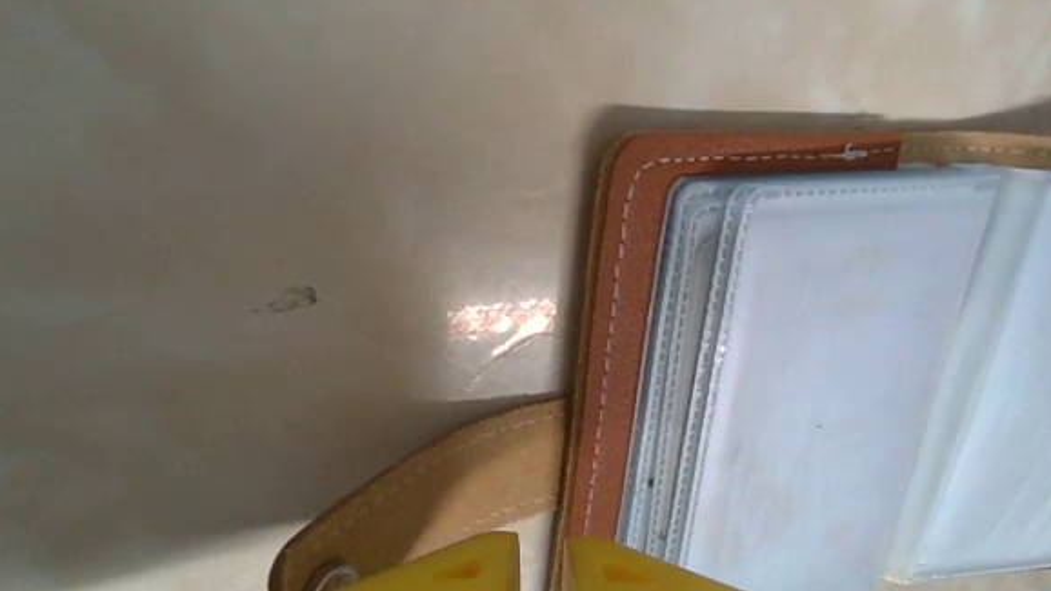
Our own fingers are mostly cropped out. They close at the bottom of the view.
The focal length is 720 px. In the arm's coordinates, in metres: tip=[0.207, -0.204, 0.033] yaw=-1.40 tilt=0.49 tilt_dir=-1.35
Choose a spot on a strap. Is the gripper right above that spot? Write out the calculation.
Strap: pixel (433, 500)
Going straight down, the gripper lands at: (481, 483)
Offset right in the image: about -0.008 m
Offset up in the image: about -0.001 m
Image right, in the arm's axes = (cos(yaw), sin(yaw)) = (cos(-1.40), sin(-1.40)) = (0.170, -0.985)
Image up, in the arm's axes = (-sin(yaw), cos(yaw)) = (0.985, 0.170)
Move = offset right * image right + offset up * image up = -0.008 * (0.170, -0.985) + (-0.001) * (0.985, 0.170) = (-0.002, 0.008) m
Target = tip + move = (0.207, -0.204) + (-0.002, 0.008) = (0.205, -0.196) m
Distance to move = sqrt((-0.002)^2 + 0.008^2) = 0.008 m
Lined up (within 0.02 m)? 0.008 < 0.02, so yes
